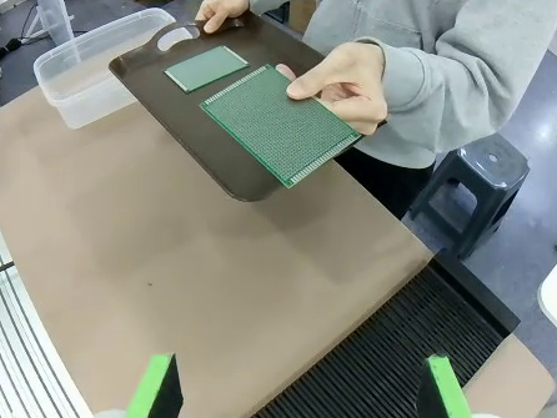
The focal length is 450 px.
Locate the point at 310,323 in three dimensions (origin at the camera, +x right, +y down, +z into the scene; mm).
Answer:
(48, 174, 661)

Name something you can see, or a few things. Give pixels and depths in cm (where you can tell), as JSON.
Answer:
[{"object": "rack", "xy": [380, 394], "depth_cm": 58.5}, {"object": "hand-held PCB", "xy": [281, 121]}]

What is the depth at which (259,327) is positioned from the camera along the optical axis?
65.5 centimetres

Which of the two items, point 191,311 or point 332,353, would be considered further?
point 191,311

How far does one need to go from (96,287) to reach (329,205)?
421 mm

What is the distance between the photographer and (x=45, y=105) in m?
0.908

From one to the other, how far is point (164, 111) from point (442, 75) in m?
0.379

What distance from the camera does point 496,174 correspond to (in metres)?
1.499

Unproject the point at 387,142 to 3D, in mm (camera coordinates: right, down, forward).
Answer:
(191, -118, 764)

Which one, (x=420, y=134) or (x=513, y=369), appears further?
(x=513, y=369)

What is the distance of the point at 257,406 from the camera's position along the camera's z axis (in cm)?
58.8

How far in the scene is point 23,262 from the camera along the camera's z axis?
2.280 ft

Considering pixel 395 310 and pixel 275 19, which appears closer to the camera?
pixel 395 310

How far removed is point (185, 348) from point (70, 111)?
51.4cm

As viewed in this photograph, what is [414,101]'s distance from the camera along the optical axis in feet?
1.637

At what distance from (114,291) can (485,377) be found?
1.981 feet

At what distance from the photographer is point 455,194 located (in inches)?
74.77

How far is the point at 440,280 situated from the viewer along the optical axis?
689 millimetres
